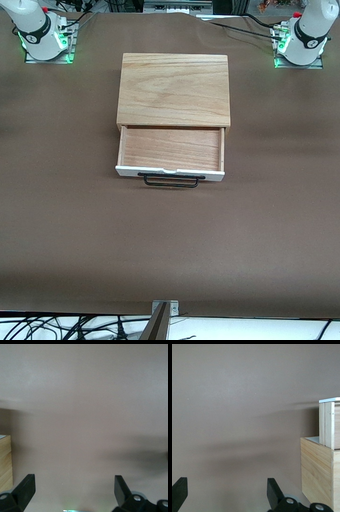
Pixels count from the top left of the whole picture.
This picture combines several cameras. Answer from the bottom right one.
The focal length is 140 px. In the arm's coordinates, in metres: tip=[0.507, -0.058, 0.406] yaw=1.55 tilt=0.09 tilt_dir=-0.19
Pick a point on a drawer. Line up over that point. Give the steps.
Drawer: pixel (333, 424)
Where the gripper would land: (235, 427)
Error right in the picture ≈ 0.288 m
Error up in the picture ≈ 0.033 m
Picture right, in the arm's axes = (cos(yaw), sin(yaw)) = (cos(1.55), sin(1.55)) = (0.021, 1.000)
Picture up, in the arm's axes = (-sin(yaw), cos(yaw)) = (-1.000, 0.021)
Move = error right · picture right + error up · picture up = 0.288 · (0.021, 1.000) + 0.033 · (-1.000, 0.021) = (-0.027, 0.289) m
Target = tip + move = (0.507, -0.058) + (-0.027, 0.289) = (0.480, 0.231) m
Length of the move = √((-0.027)² + 0.289²) = 0.290 m
Already lined up (within 0.02 m)? 0.290 ≥ 0.02, so no
